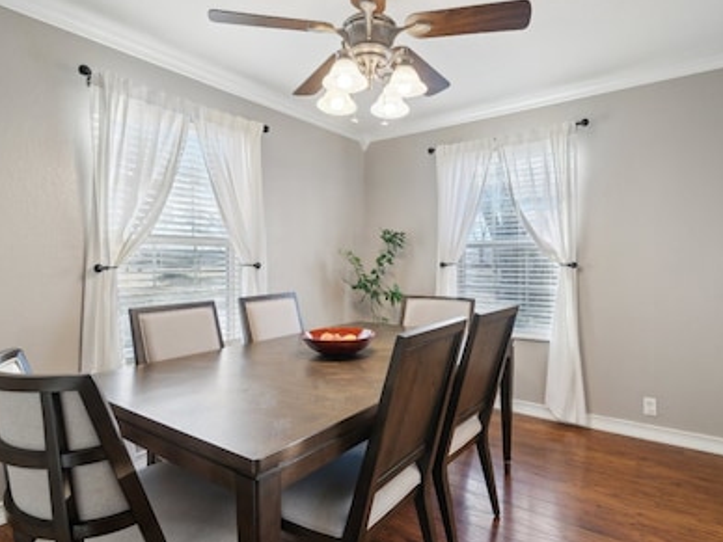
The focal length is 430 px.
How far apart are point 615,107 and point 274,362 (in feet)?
9.58

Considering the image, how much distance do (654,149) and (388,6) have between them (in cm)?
206

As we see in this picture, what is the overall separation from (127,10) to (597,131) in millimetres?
3089

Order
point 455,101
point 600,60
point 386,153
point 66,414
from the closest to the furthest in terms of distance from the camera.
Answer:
point 66,414 < point 600,60 < point 455,101 < point 386,153

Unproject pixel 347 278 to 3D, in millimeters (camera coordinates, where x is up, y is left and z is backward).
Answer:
(-68, 126, -4173)

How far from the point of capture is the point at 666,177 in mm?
2856

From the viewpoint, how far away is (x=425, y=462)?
162 cm

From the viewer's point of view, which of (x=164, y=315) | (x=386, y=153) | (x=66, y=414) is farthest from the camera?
(x=386, y=153)

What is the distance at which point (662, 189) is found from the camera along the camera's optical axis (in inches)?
113

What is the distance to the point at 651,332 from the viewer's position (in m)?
2.93

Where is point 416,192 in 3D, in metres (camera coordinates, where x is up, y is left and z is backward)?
(0.74, -0.52, -4.03)

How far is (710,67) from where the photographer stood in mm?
2680

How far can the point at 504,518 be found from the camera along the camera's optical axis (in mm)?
2070

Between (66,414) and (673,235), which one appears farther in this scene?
(673,235)

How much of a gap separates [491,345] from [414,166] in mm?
2552

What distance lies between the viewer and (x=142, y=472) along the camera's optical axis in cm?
155

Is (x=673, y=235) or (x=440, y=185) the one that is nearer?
(x=673, y=235)

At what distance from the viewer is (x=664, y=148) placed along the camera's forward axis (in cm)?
286

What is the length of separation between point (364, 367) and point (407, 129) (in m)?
2.83

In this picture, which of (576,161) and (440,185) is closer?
(576,161)

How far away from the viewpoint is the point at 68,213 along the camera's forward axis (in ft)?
7.72

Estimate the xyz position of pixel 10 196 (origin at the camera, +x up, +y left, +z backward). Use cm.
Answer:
(37, 171, -215)

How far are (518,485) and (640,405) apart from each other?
1.26m
